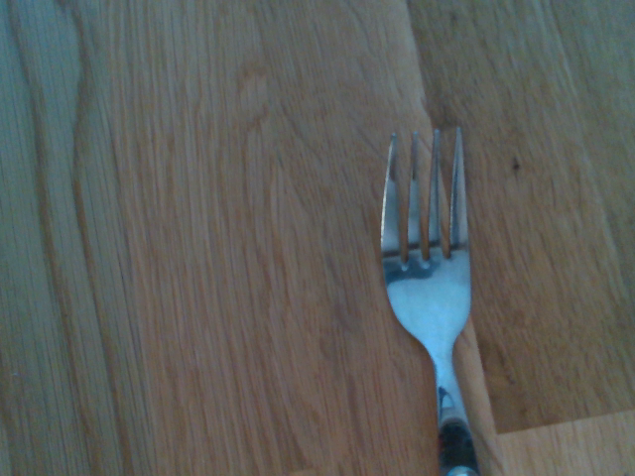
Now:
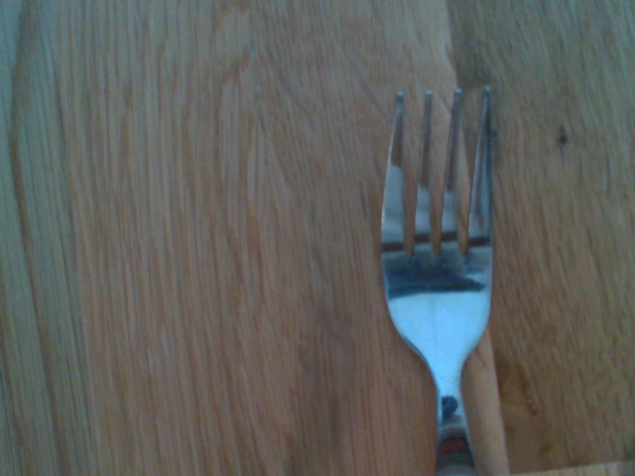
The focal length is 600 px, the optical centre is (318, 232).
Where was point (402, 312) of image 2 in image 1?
[401, 306]
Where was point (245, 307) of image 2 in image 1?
[273, 309]
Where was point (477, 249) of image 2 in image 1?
[458, 252]
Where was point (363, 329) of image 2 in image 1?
[371, 322]
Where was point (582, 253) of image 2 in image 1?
[538, 253]
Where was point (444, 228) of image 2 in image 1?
[430, 238]
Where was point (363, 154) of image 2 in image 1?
[363, 182]
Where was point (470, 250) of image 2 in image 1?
[452, 253]
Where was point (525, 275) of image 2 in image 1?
[495, 272]
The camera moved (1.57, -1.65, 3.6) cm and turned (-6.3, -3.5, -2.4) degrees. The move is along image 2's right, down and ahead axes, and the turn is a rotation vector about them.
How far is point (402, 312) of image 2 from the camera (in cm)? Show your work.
In image 1: (401, 306)
Lens distortion: small
Without the rotation = (401, 306) rotated by (6.3, 3.5, 2.4) degrees = (436, 244)
Parallax in y = 244 - 312 = -68 px
Pixels from centre = 244 - 232 = 12 px
Depth = (focal length × move down - pixels from centre × move ahead) / parallax = (600 × (-1.65) - 12 × 3.6) / (-68) = (-990 - 43.2) / (-68) = -1033.2 / (-68) = 15.2 cm
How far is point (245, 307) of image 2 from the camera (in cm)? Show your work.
In image 1: (273, 309)
Lens distortion: small
Without the rotation = (273, 309) rotated by (6.3, 3.5, 2.4) degrees = (308, 241)
Parallax in y = 241 - 307 = -66 px
Pixels from centre = 241 - 232 = 9 px
Depth = (focal length × move down - pixels from centre × move ahead) / parallax = (600 × (-1.65) - 9 × 3.6) / (-66) = (-990 - 32.4) / (-66) = -1022.4 / (-66) = 15.5 cm
